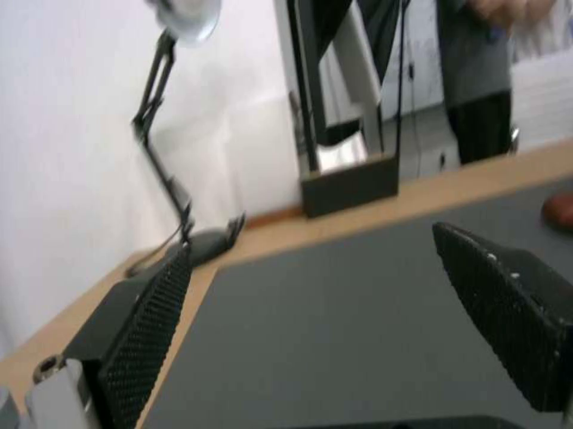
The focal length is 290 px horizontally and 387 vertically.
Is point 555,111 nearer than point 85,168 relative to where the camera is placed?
No

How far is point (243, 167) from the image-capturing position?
0.798 meters

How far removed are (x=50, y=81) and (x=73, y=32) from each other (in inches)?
4.66

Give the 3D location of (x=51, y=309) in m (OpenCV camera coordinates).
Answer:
(-0.731, 0.219, 0.890)

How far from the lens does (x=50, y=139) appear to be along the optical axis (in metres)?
0.786

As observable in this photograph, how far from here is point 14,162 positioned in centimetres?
79.7

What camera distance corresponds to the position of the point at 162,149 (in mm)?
797

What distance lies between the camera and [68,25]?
73.0 centimetres

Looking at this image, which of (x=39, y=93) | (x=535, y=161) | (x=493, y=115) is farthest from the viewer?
(x=493, y=115)

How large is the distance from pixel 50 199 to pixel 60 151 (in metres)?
0.114

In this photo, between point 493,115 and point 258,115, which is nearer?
point 258,115

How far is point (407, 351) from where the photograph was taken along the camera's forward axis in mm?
238

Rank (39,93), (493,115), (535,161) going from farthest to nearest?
(493,115) > (39,93) > (535,161)

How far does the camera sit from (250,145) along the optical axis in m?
0.786

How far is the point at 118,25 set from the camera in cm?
73.3

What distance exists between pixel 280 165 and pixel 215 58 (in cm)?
26.9

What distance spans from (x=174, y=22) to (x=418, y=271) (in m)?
0.521

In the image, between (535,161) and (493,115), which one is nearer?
(535,161)

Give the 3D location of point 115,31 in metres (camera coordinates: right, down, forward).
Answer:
(-0.439, -0.353, 0.735)

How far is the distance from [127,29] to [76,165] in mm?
318

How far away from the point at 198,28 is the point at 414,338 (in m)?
0.539

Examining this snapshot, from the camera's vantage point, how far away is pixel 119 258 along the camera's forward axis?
0.860 metres

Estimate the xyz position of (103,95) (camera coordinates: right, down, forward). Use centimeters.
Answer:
(-48.9, -24.0, 76.7)
